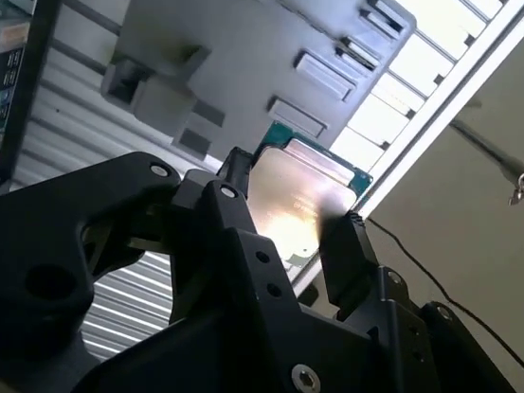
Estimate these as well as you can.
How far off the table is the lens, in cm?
35.9 centimeters
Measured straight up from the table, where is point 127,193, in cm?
28.0 centimeters
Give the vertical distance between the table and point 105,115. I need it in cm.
0.0 centimeters
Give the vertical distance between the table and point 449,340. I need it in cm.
29.5 centimeters
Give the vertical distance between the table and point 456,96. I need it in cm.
0.0 centimeters
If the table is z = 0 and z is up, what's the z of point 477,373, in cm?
30.6 centimeters
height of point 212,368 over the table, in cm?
31.9 centimeters
